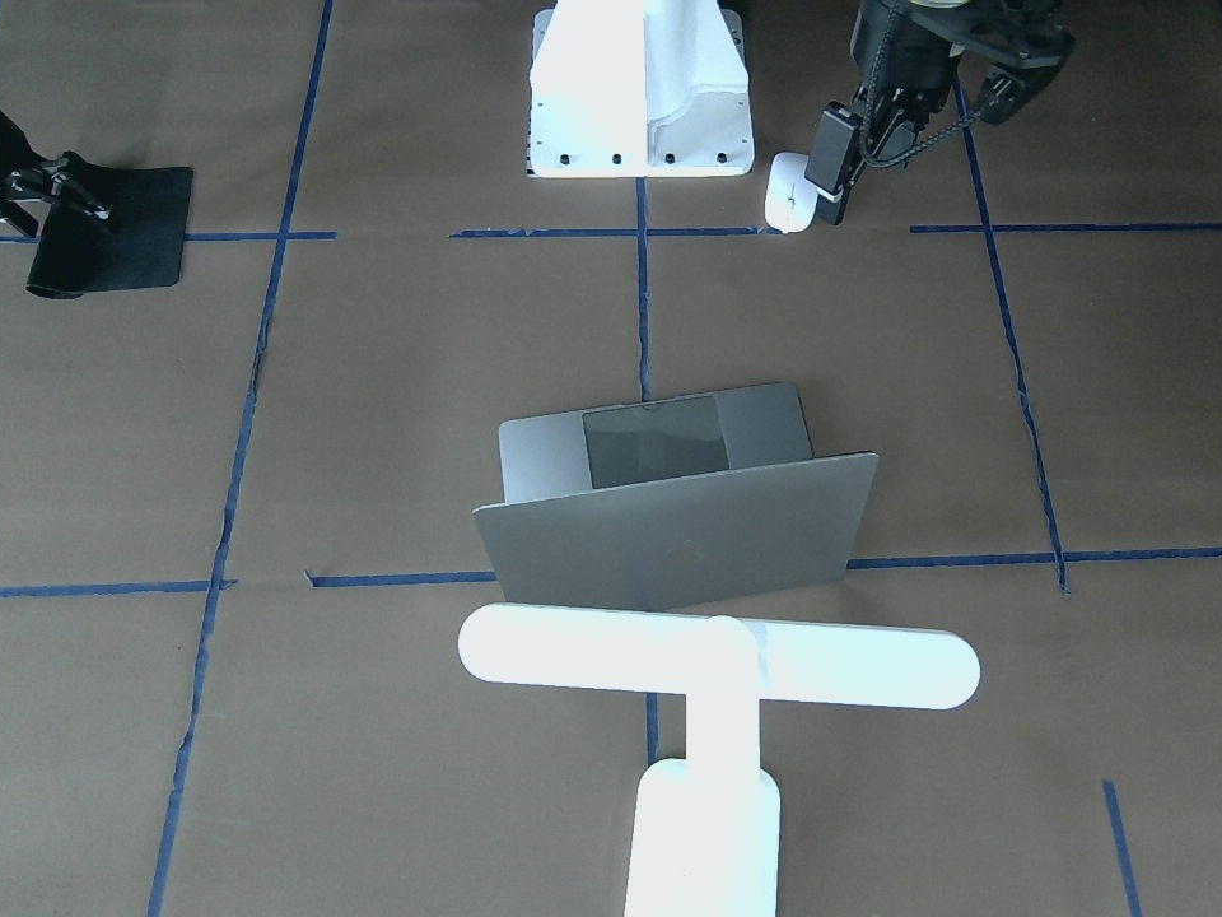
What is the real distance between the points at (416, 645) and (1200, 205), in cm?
101.5
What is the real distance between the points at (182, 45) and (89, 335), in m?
0.41
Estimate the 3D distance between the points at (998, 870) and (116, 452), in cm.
90.4
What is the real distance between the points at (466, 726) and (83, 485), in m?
0.45
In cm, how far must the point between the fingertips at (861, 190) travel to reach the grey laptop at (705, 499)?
27.5
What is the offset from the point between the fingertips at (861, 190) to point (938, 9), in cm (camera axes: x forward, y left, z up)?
-15.9, -2.0, 6.1
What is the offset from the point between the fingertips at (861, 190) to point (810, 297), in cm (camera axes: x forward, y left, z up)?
27.6, 0.8, -3.2
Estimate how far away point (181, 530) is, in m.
0.84
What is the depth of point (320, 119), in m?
1.04
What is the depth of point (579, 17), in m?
0.96
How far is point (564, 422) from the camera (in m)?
0.89
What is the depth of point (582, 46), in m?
0.99
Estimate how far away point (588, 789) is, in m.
0.76
